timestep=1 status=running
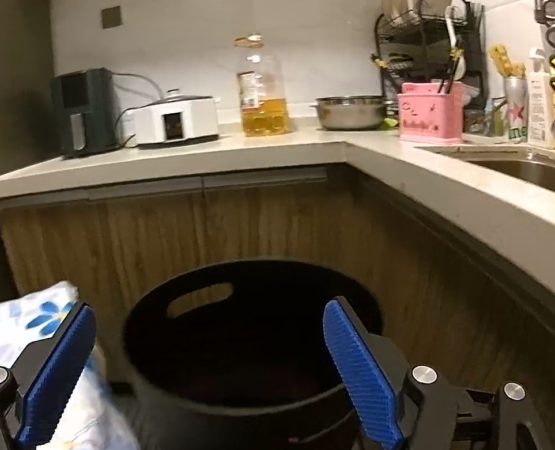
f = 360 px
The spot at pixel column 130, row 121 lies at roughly 1.18 m from the camera.
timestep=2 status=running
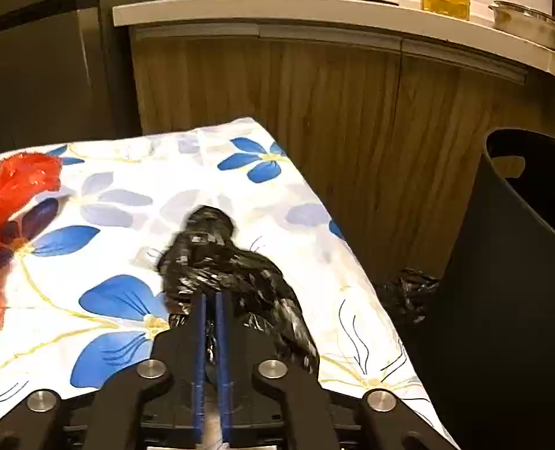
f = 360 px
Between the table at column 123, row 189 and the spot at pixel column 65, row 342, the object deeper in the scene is the table at column 123, row 189.
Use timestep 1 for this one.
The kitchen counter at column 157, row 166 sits 0.76 m from the camera.
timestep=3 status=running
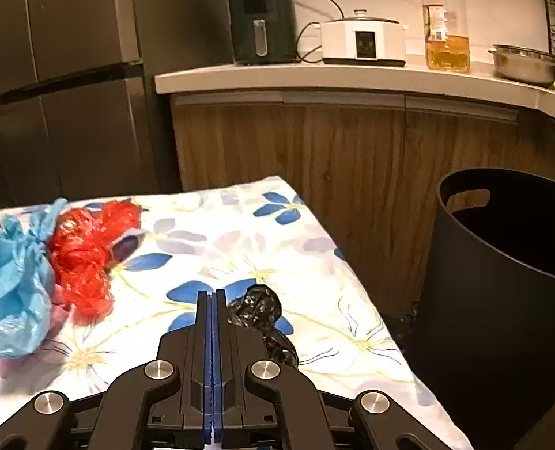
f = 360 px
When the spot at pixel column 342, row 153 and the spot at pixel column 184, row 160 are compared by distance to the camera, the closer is the spot at pixel column 342, row 153.
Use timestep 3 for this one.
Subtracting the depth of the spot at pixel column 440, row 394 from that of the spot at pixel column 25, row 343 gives -0.11 m.
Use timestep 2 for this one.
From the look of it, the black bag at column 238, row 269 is 0.14 m from the camera.
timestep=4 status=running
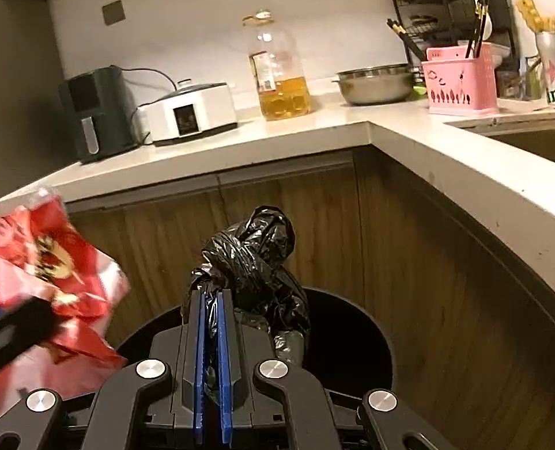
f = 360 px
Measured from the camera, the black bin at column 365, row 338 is 0.27 m away.
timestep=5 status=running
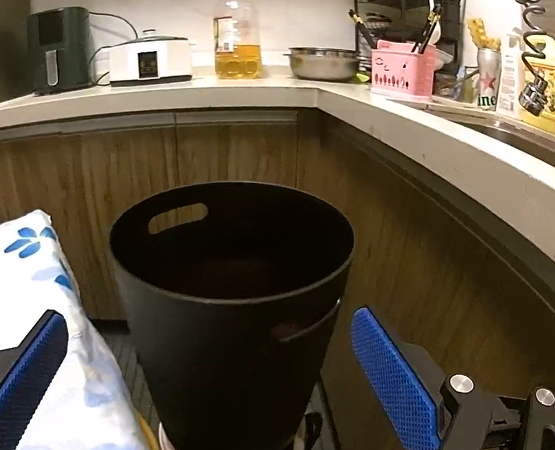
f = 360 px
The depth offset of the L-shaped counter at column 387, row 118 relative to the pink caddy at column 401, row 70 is -0.25 m.
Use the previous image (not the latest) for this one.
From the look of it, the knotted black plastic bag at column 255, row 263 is 0.14 m from the camera.
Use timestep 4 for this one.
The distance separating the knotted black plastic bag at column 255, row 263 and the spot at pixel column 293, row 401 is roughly 0.07 m.
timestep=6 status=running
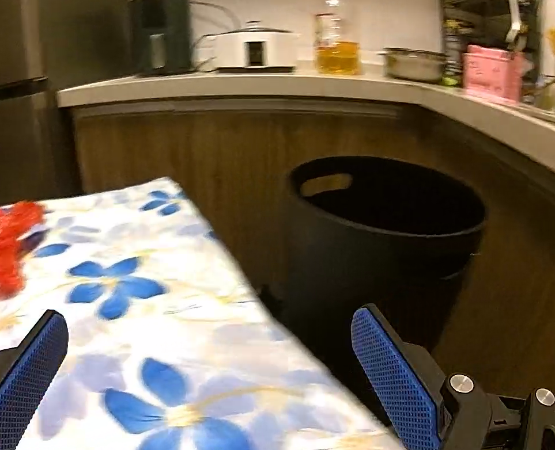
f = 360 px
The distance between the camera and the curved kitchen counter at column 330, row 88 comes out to 0.81 m.
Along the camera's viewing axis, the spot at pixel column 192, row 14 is 1.19 m out.
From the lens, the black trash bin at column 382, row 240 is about 0.26 m away.
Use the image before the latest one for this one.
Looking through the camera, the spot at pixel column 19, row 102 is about 0.74 m away.
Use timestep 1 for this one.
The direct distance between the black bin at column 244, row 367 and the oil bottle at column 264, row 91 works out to 0.89 m.
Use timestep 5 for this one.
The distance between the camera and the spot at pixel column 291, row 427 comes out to 0.36 m.
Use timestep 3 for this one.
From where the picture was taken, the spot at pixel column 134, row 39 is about 0.75 m away.
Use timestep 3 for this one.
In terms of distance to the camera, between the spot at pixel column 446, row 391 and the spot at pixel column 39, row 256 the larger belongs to the spot at pixel column 446, row 391.
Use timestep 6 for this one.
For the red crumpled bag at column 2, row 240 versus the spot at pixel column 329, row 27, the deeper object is the spot at pixel column 329, row 27.
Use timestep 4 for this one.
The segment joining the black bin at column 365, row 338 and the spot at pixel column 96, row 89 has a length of 1.10 m.
